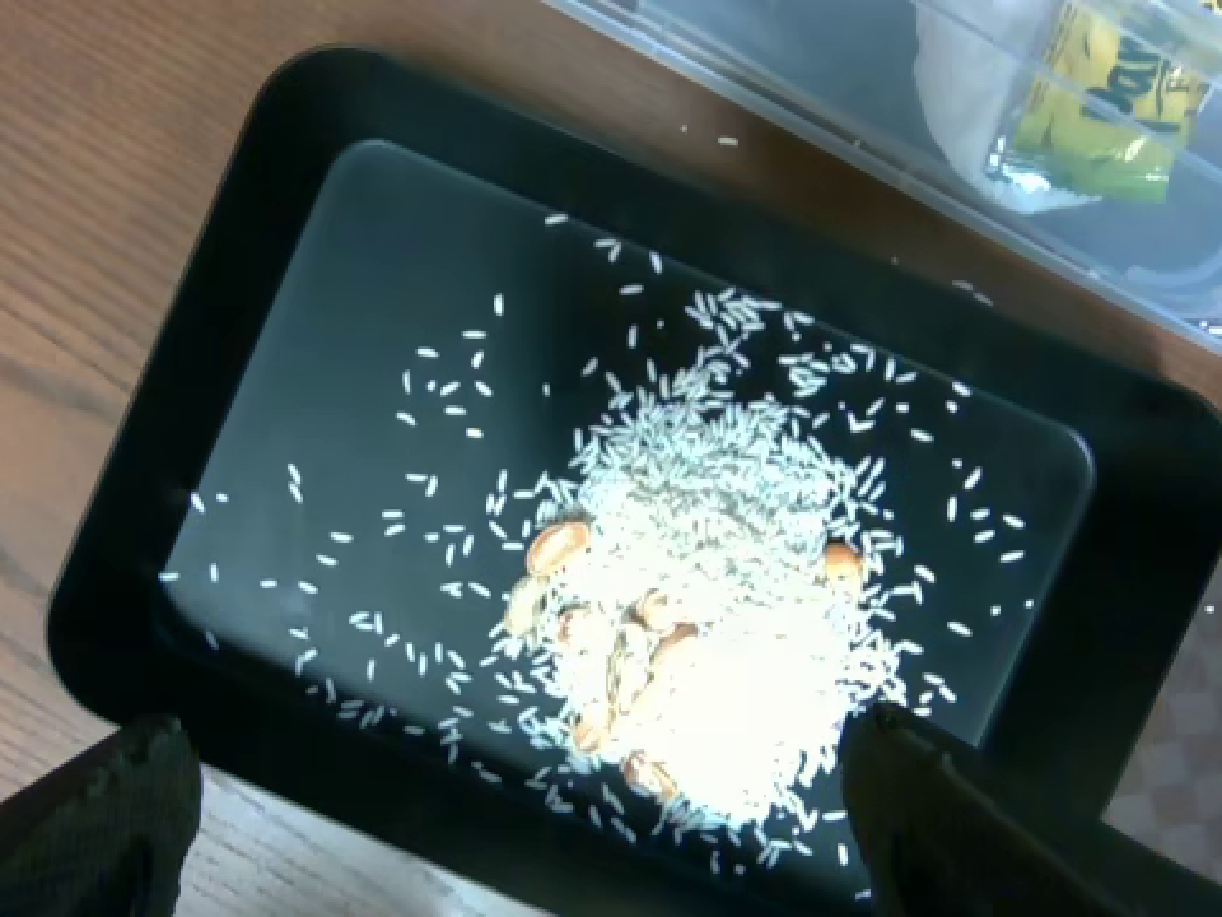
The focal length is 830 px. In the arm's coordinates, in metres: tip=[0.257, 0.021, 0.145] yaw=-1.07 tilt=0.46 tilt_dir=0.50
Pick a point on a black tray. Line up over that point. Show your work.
Black tray: pixel (393, 187)
Spot straight below the gripper: (507, 575)
Gap right in the picture: about -0.036 m
Gap up in the picture: about 0.116 m
Picture right, in the arm's axes = (cos(yaw), sin(yaw)) = (cos(-1.07), sin(-1.07)) = (0.480, -0.877)
Picture up, in the arm's axes = (-sin(yaw), cos(yaw)) = (0.877, 0.480)
Move = gap right * picture right + gap up * picture up = -0.036 * (0.480, -0.877) + 0.116 * (0.877, 0.480) = (0.084, 0.087) m
New position = tip + move = (0.257, 0.021) + (0.084, 0.087) = (0.341, 0.108) m
Length of the move = sqrt(0.084^2 + 0.087^2) = 0.121 m
Lined up before moving (within 0.02 m)? 0.121 >= 0.02, so no
